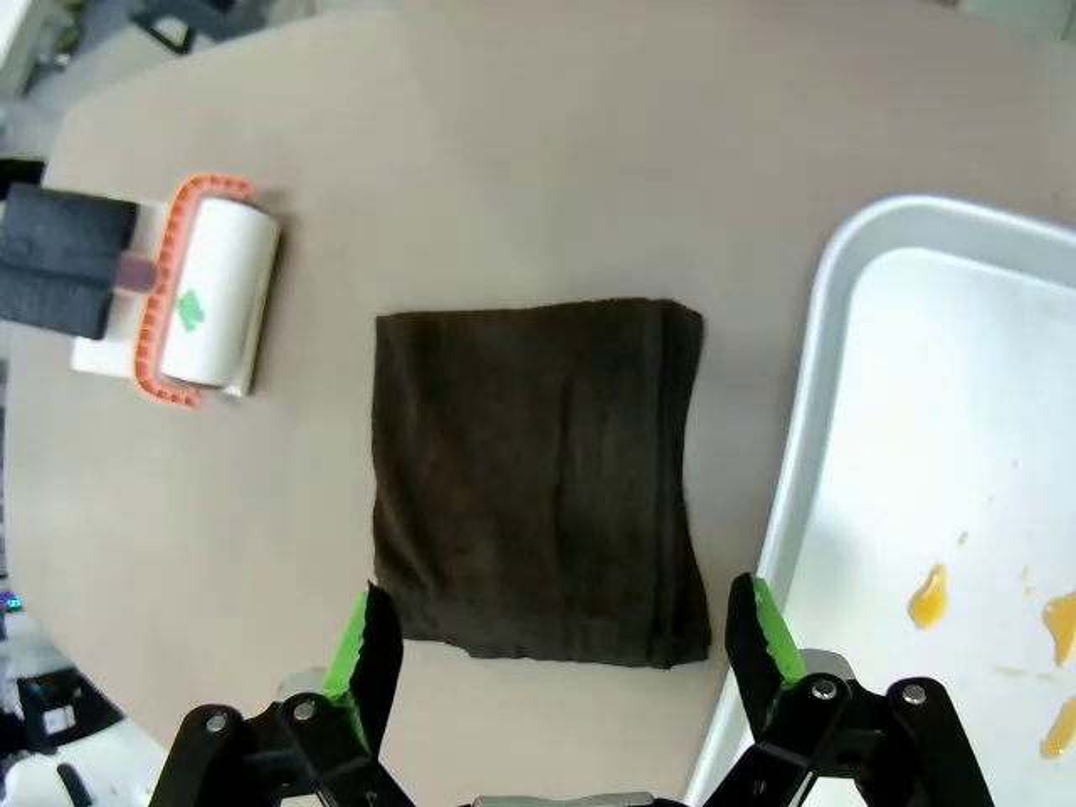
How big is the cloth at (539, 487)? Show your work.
Physical size ~ 16.2 cm
Endpoints: (534, 309), (544, 660)
Size in pixels = sqrt((544 - 534)**2 + (660 - 309)**2) = 351 px
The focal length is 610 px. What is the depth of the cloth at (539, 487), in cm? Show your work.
Distance = focal length * physical size / size in pixels = 610 * 16.2 / 351 = 28.2 cm
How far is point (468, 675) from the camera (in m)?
0.293
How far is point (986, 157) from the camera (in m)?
0.203
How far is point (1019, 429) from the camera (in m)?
0.201
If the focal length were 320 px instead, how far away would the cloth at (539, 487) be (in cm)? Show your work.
Distance = focal length * physical size / size in pixels = 320 * 16.2 / 351 = 14.8 cm
